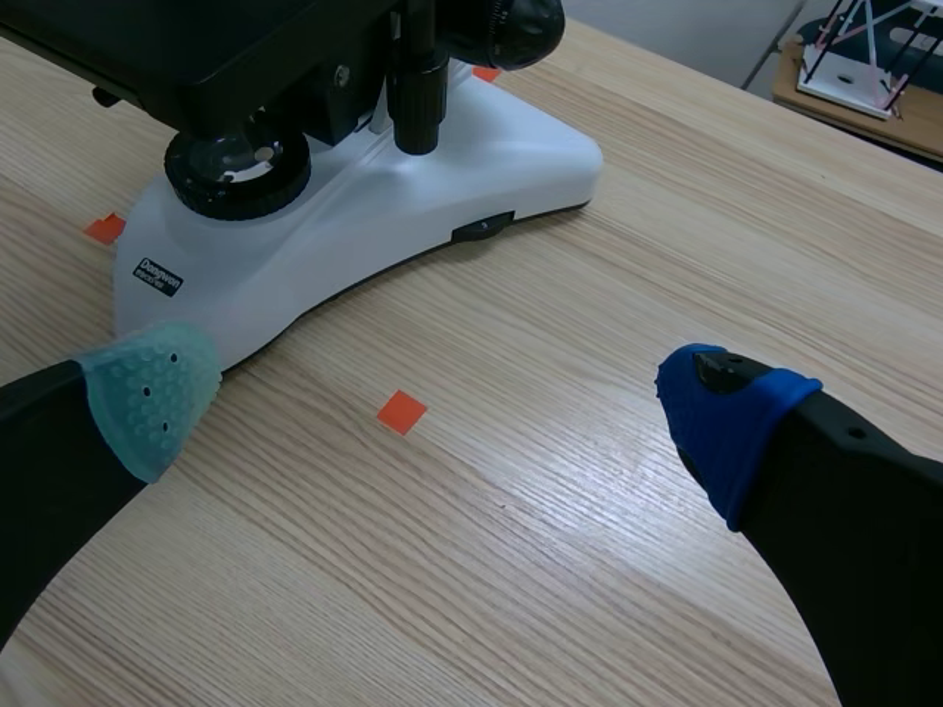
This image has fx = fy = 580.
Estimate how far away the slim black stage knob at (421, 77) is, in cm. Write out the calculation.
Physical size ~ 2.5 cm
Edge pixels: (388, 76), (447, 79)
Size in pixels = sqrt((447 - 388)**2 + (79 - 76)**2) = 59 px
Distance from the camera = focal length * physical size / size in pixels = 580 * 2.5 / 59 = 24.6 cm
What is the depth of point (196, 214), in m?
0.260
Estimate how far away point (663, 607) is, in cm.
26.3
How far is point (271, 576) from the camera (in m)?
0.254
